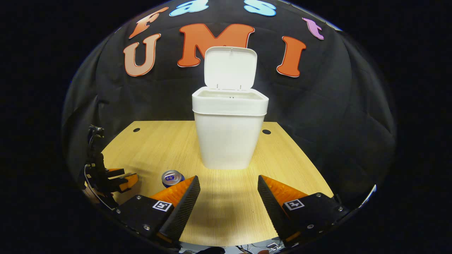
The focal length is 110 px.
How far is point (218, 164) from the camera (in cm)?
36.7
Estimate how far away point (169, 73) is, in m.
0.45
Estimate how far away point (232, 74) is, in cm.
36.9
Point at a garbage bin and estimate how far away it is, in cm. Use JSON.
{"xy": [229, 137], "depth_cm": 30.0}
